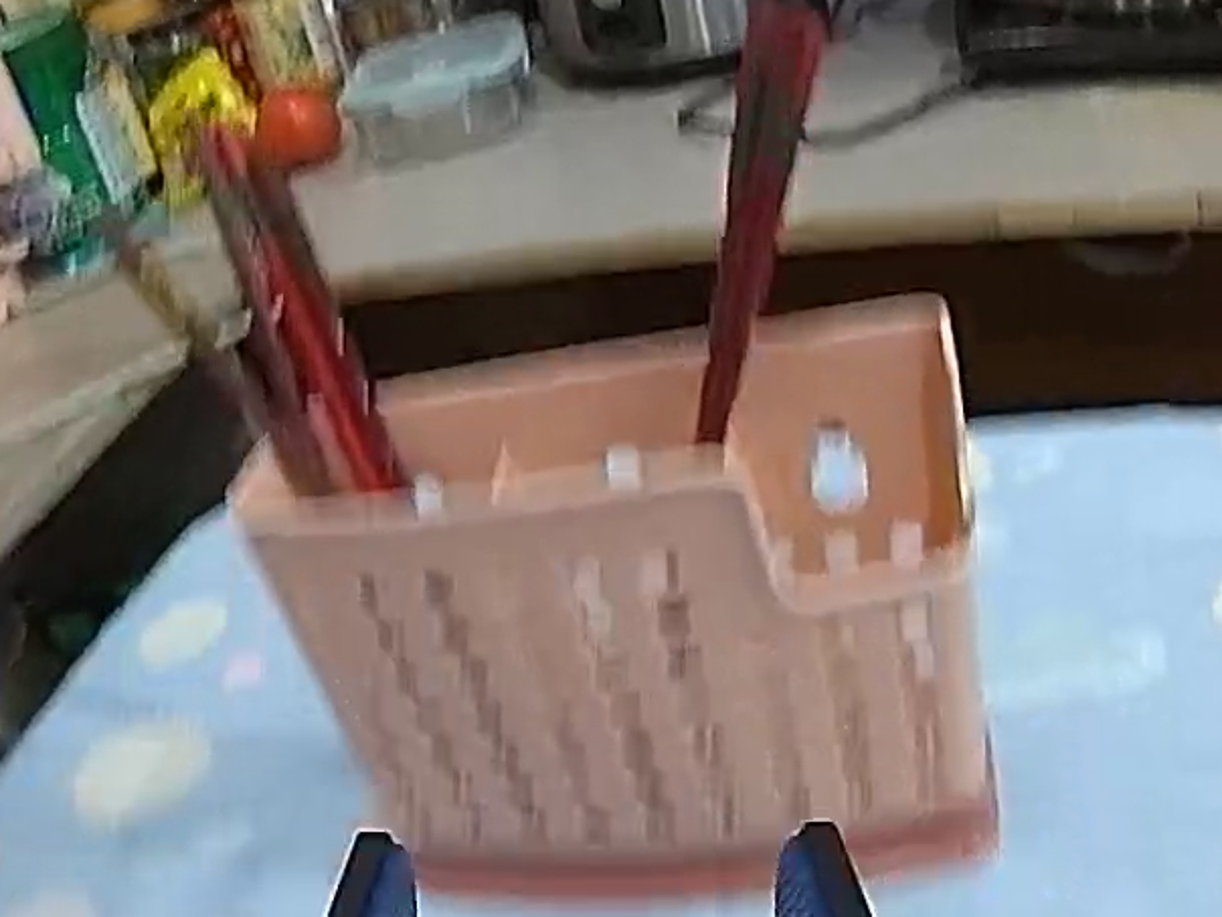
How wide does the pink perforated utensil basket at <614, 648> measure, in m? 0.177 metres, roughly.
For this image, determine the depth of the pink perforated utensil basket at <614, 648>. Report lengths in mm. Depth: 312 millimetres.
